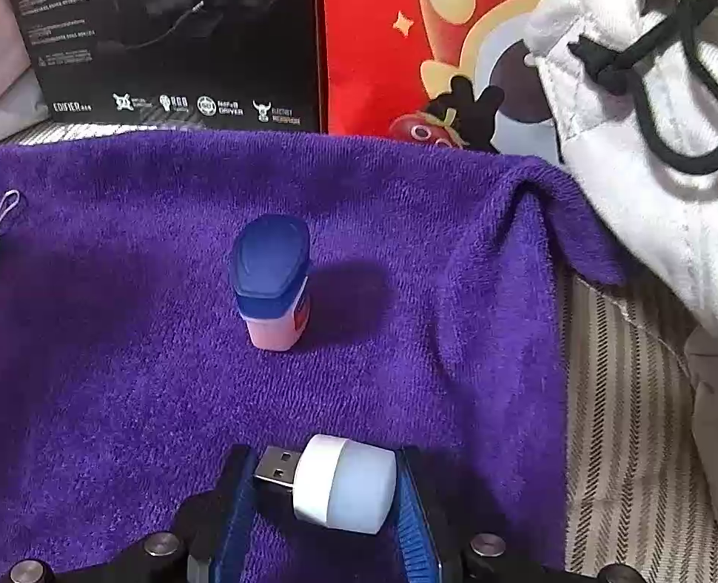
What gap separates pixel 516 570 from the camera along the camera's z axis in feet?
0.213

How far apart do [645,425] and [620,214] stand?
8.8 centimetres

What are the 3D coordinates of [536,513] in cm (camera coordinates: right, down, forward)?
(4.2, 5.0, 9.1)

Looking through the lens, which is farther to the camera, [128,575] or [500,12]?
[500,12]

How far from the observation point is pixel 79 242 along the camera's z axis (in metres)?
0.177

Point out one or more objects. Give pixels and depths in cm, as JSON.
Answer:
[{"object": "small white USB light", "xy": [334, 482], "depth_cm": 9.9}, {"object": "towel", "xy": [93, 400], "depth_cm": 13.2}, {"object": "blue lid", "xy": [272, 282], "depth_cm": 12.3}]

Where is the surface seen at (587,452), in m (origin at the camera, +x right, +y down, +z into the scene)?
(0.077, 0.051, 0.132)

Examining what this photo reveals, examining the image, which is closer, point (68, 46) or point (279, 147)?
point (279, 147)

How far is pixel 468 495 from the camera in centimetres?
11.7

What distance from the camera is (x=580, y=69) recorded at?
10.2 centimetres

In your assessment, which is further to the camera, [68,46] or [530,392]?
[68,46]

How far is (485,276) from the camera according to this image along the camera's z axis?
5.86 inches

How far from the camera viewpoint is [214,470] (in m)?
0.120

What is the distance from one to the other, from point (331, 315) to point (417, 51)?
0.105 meters

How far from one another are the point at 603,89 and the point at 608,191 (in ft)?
0.086

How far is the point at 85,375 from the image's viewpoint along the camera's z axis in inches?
5.42

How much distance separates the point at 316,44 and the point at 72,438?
0.187 metres

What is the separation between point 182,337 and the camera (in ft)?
0.486
